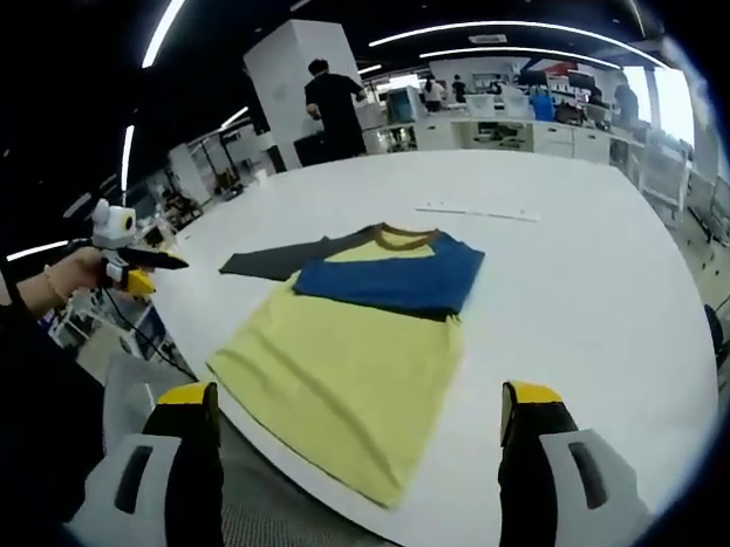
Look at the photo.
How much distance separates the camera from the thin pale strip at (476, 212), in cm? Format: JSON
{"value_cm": 50.2}
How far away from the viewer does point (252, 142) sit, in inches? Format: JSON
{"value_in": 190.5}
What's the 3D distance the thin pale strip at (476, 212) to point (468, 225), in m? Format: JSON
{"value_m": 0.060}
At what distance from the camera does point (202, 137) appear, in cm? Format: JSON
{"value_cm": 447.1}
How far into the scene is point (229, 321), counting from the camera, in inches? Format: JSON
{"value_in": 17.2}
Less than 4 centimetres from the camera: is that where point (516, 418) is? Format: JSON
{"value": false}
